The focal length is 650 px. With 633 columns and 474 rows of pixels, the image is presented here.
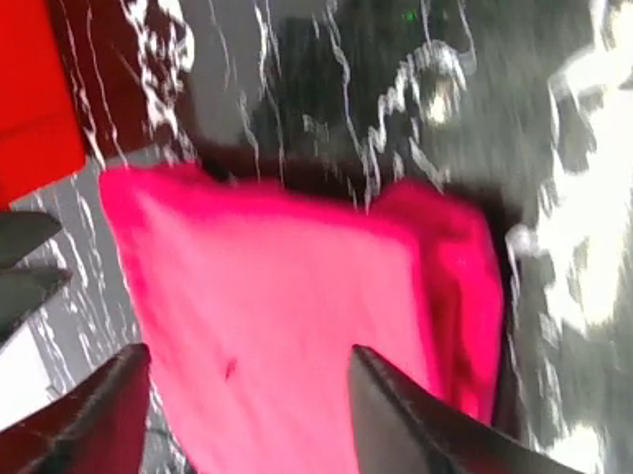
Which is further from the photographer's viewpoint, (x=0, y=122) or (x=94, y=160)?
(x=94, y=160)

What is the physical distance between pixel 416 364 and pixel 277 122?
0.114 metres

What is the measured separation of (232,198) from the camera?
0.277 m

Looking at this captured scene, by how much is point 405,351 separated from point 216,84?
147 millimetres

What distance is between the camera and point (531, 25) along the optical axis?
0.176m

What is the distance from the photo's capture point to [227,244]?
0.281 meters

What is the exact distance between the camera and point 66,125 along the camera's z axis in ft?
1.342

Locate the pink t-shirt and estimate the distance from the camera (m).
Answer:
(281,344), 0.288 m

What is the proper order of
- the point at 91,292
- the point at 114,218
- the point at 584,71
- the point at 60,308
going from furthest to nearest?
1. the point at 60,308
2. the point at 91,292
3. the point at 114,218
4. the point at 584,71

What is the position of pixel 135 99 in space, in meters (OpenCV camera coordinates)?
(-0.100, -0.076, 0.351)

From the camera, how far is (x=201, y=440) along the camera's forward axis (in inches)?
15.94

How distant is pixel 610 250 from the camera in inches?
7.29

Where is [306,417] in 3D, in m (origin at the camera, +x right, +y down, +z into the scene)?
(-0.005, 0.085, 0.301)

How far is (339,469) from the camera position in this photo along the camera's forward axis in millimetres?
292

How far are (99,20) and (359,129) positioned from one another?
0.189 m

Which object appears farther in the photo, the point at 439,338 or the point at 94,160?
the point at 94,160

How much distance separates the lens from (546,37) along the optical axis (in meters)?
0.175

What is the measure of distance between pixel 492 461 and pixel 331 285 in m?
0.163
